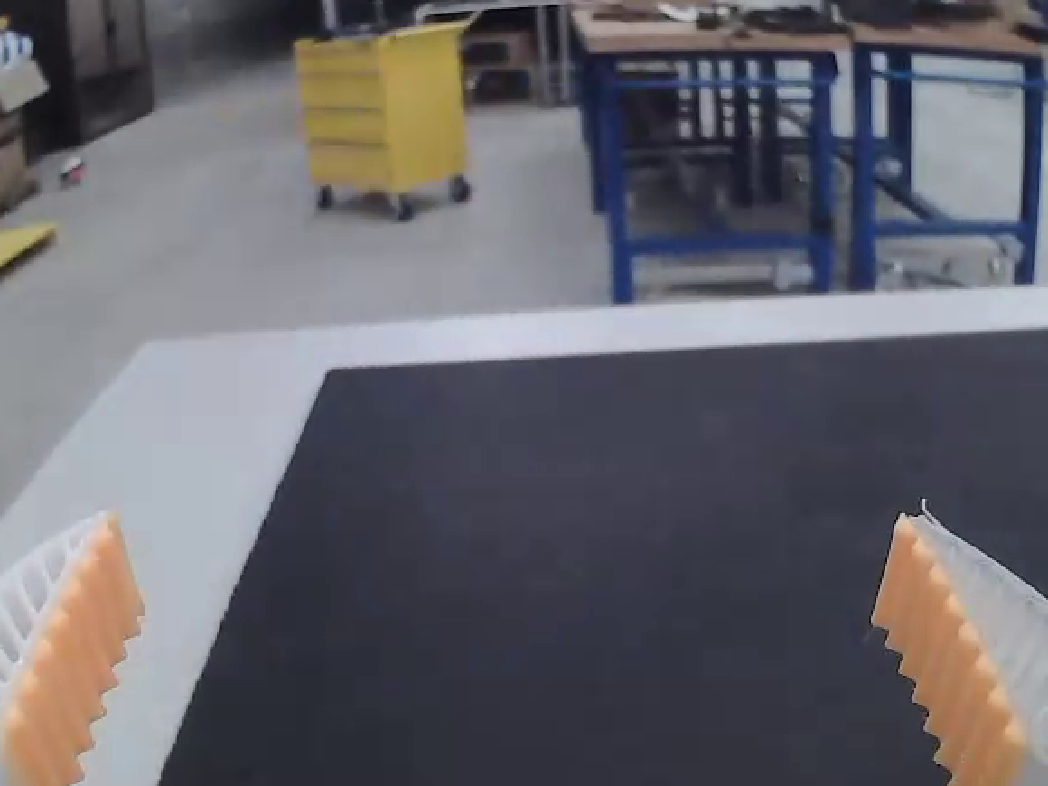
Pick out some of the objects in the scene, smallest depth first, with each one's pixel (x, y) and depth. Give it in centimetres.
blue metal workbench: [884, 74]; 296.9 cm
blue metal workbench: [615, 56]; 311.8 cm
yellow tool cabinet: [385, 112]; 433.8 cm
cardboard box: [486, 49]; 740.2 cm

